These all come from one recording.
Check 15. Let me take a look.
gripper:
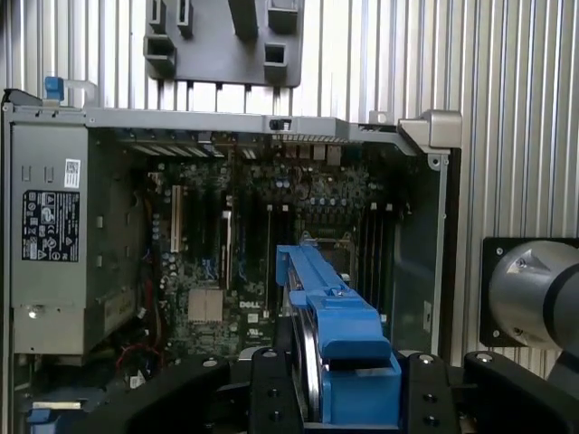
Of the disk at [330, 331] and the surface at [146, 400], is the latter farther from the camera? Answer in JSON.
{"estimate": false}

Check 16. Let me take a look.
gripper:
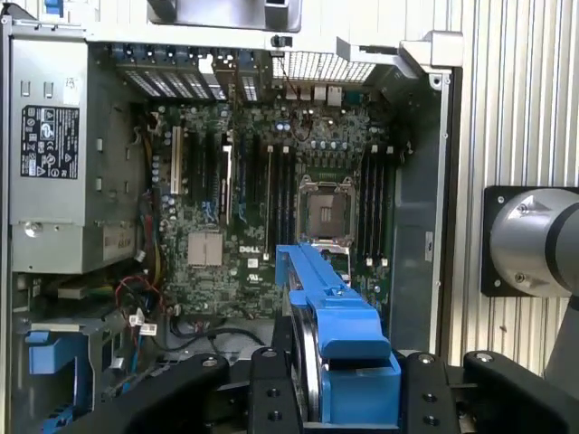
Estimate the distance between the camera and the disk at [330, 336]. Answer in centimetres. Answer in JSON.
{"estimate_cm": 10.1}

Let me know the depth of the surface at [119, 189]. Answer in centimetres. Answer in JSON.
{"estimate_cm": 38.5}

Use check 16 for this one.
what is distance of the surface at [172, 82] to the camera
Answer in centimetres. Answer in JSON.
{"estimate_cm": 39.8}

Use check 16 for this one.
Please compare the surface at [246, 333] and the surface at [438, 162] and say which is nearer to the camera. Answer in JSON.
{"estimate": "surface at [438, 162]"}

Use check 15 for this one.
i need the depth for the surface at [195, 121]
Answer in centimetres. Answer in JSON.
{"estimate_cm": 31.4}

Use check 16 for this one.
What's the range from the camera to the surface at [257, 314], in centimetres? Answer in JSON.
{"estimate_cm": 47.8}

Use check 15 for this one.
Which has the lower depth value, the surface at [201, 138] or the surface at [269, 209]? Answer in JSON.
{"estimate": "surface at [201, 138]"}

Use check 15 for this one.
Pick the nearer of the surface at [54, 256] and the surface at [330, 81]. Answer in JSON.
{"estimate": "surface at [54, 256]"}

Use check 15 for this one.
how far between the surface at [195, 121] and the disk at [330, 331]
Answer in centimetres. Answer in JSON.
{"estimate_cm": 26.1}

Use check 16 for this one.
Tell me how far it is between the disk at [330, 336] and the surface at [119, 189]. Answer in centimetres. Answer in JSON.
{"estimate_cm": 35.4}

